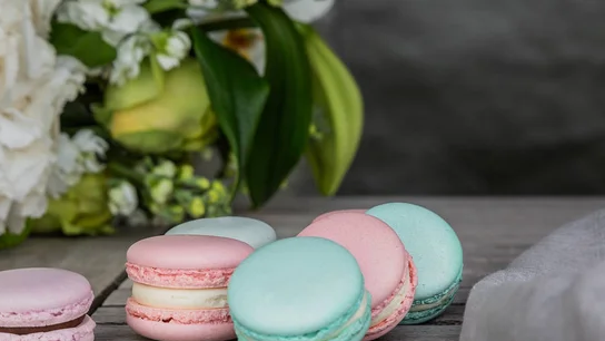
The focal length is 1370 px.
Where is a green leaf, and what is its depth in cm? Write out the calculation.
Pixel: (232, 95)
Edge pixels: (197, 28), (235, 193)
Size in the image = √((235 - 197)² + (193 - 28)²) = 169 px
Real size ≈ 8.6 cm
Distance from the camera = focal length · real size / size in the image = 1370 · 8.6 / 169 = 69.7 cm
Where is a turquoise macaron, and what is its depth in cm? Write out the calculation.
Pixel: (298, 304)
Edge pixels: (232, 319), (365, 289)
Size in the image = √((365 - 232)² + (319 - 289)²) = 136 px
Real size ≈ 4.4 cm
Distance from the camera = focal length · real size / size in the image = 1370 · 4.4 / 136 = 44.3 cm
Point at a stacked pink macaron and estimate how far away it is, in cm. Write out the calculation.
Pixel: (373, 263)
Edge pixels: (341, 211), (404, 317)
Size in the image = √((404 - 341)² + (317 - 211)²) = 123 px
Real size ≈ 4.3 cm
Distance from the camera = focal length · real size / size in the image = 1370 · 4.3 / 123 = 47.9 cm
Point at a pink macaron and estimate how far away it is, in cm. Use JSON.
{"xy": [28, 315], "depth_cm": 45.7}
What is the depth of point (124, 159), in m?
0.731
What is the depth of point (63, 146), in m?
0.689
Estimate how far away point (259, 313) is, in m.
0.444
